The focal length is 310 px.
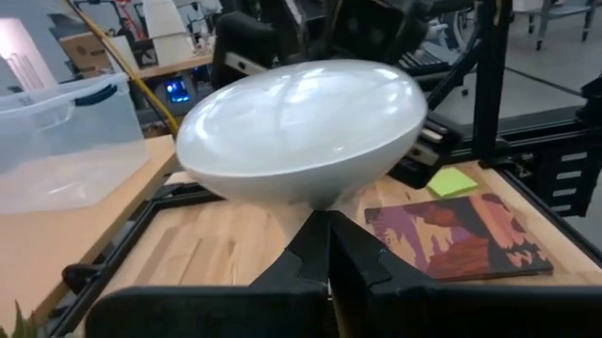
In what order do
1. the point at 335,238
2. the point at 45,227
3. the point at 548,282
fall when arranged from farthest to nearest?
the point at 45,227 > the point at 548,282 > the point at 335,238

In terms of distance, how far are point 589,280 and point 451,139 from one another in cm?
31.0

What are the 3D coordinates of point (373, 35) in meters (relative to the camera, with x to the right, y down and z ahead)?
(0.051, -0.097, 0.217)

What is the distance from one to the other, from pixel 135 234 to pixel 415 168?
1.918 feet

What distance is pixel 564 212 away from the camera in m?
0.64

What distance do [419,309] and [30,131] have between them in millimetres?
832

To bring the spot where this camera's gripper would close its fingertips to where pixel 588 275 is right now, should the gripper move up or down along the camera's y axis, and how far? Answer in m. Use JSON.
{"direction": "down", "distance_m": 0.107}

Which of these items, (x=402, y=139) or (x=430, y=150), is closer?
(x=402, y=139)

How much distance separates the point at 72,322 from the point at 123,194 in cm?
37.0

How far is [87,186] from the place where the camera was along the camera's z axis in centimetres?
72.9

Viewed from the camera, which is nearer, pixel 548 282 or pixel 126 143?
pixel 548 282

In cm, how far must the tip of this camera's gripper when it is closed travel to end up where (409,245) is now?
37.7

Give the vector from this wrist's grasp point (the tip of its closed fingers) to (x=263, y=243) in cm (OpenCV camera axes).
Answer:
(-7.9, 11.0, 42.6)

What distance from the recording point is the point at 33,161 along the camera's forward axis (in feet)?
2.19

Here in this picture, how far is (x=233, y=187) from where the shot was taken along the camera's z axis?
98 mm

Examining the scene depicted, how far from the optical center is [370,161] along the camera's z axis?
9.5 cm

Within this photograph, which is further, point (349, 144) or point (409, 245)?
point (409, 245)

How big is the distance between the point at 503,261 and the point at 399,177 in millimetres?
254

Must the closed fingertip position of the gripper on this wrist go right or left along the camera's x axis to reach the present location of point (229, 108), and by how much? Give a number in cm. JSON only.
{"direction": "left", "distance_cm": 3.8}

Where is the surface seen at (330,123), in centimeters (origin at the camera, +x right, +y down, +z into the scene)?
(0.9, -1.5, 10.0)

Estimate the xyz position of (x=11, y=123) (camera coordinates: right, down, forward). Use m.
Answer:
(-0.592, -0.095, 0.612)

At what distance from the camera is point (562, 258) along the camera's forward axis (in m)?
0.38

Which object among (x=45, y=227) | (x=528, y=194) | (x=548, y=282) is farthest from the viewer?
(x=45, y=227)

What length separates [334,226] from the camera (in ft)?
0.29

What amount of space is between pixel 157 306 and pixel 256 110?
8.4cm

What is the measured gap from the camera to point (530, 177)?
606mm

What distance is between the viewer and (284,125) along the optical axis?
10.2 centimetres
